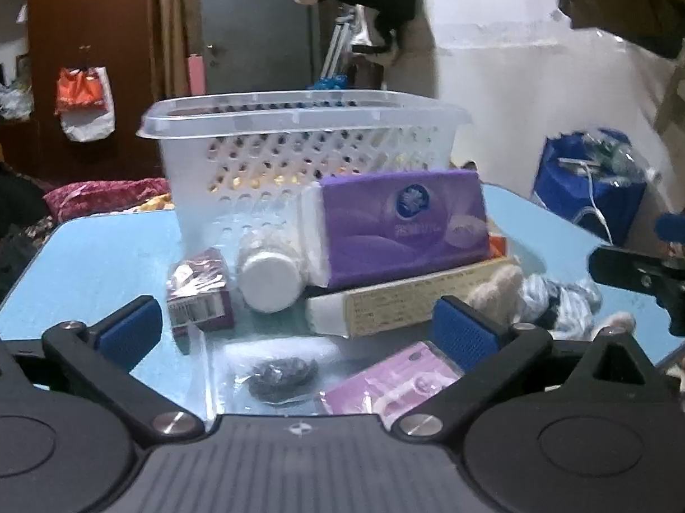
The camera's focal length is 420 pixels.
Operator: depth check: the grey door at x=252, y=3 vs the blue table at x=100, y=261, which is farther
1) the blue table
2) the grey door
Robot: 2
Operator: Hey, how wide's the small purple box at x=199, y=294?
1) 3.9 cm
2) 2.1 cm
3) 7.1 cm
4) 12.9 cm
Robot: 1
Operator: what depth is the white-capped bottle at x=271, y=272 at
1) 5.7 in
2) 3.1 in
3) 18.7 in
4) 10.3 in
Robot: 4
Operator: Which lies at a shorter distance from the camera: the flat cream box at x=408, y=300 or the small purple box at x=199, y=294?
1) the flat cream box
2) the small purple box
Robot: 1
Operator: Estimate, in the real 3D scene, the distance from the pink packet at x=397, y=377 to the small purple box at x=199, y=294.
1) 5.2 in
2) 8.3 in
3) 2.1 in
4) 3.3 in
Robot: 1
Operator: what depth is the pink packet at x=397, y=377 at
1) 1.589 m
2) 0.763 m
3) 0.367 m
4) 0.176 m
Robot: 4
